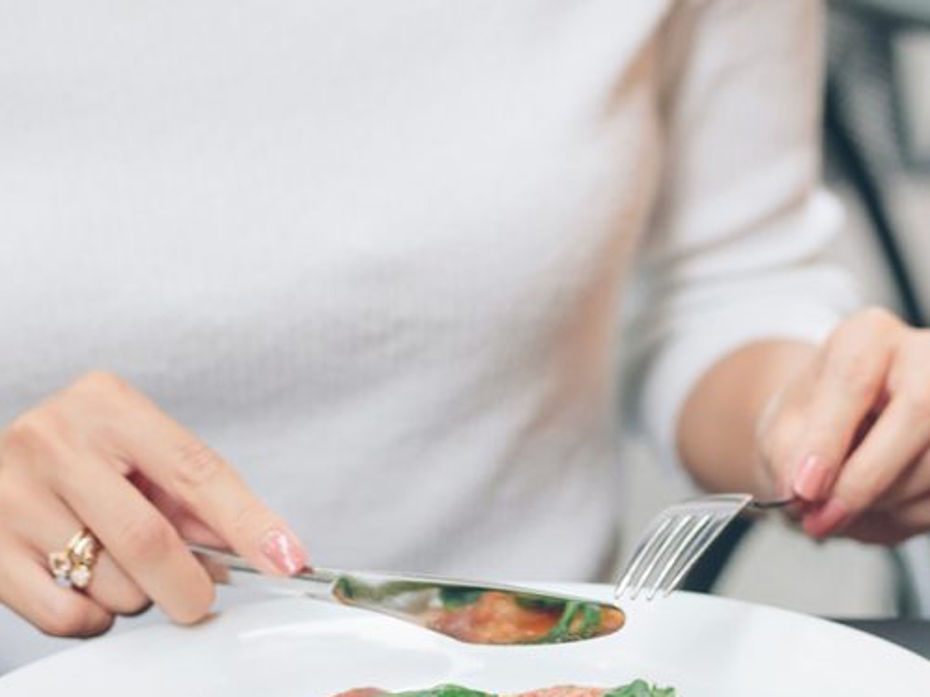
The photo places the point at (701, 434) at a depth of 116.5 centimetres.
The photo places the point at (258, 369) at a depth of 108.5 centimetres.
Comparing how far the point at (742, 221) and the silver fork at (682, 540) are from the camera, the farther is the point at (742, 221).
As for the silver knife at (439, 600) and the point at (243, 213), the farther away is the point at (243, 213).
